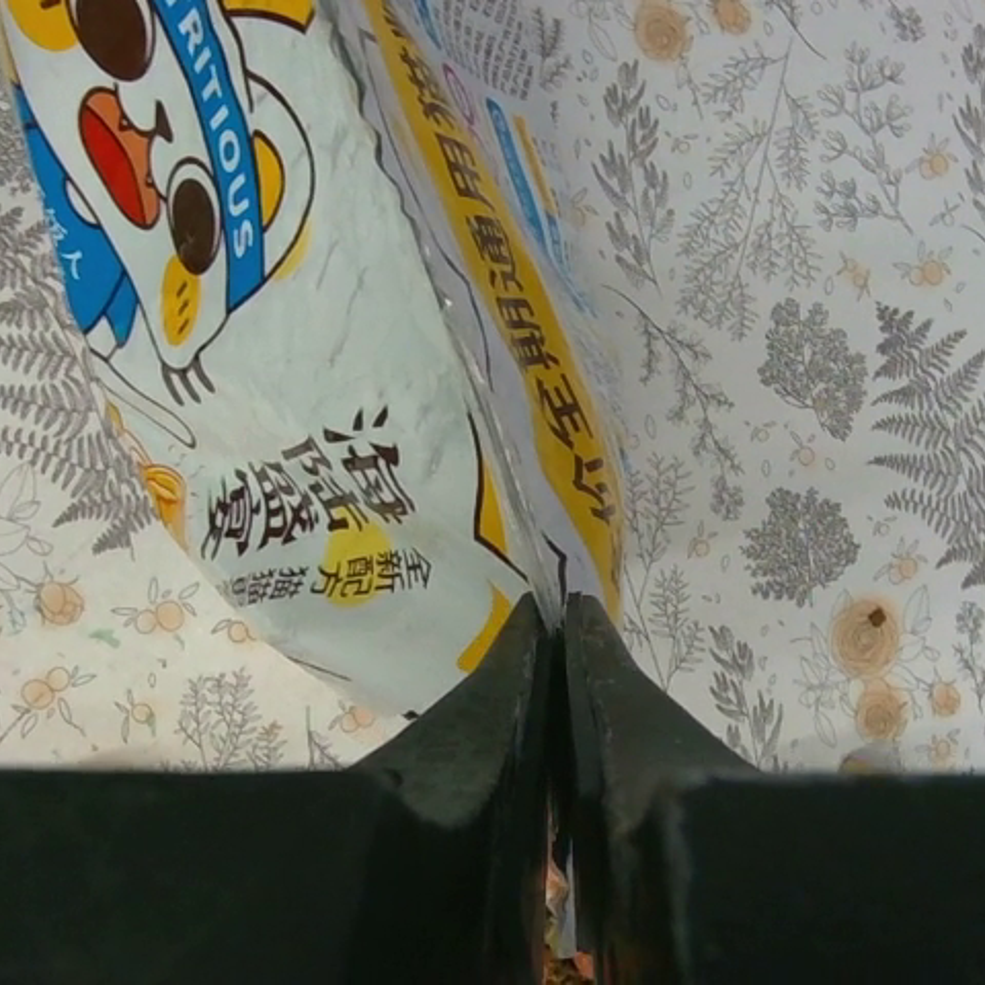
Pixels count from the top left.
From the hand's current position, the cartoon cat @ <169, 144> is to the left.
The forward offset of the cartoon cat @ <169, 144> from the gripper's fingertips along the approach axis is 117 millimetres.
